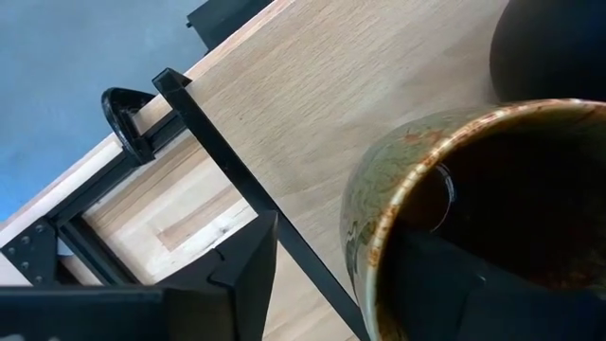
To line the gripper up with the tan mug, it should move 6 cm to the right and 4 cm up.
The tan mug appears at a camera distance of 8 cm.
